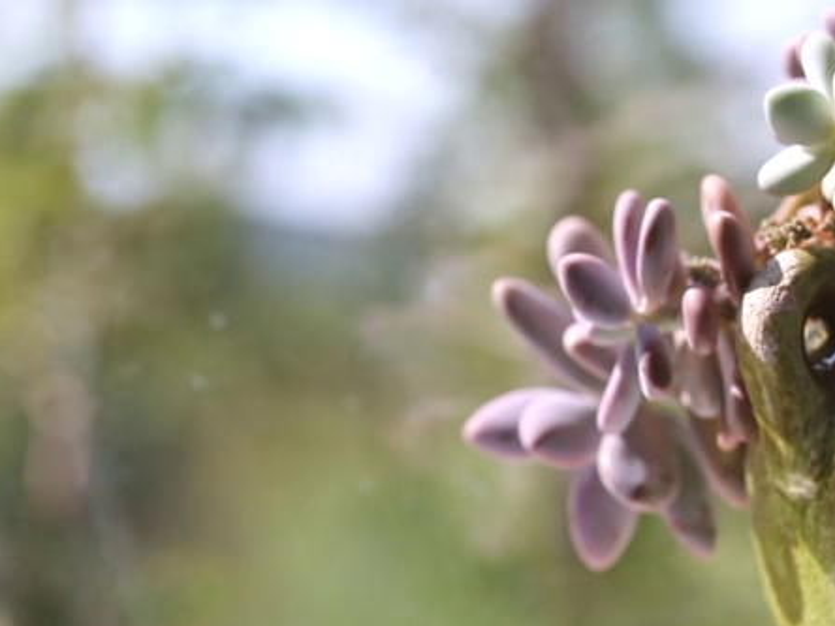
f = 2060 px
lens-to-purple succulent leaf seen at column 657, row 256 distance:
44.9 cm
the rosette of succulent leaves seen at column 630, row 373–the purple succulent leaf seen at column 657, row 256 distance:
2.8 cm
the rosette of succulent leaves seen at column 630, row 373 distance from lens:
45.9 cm
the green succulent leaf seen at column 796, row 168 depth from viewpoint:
42.4 cm
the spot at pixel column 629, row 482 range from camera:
46.5 cm
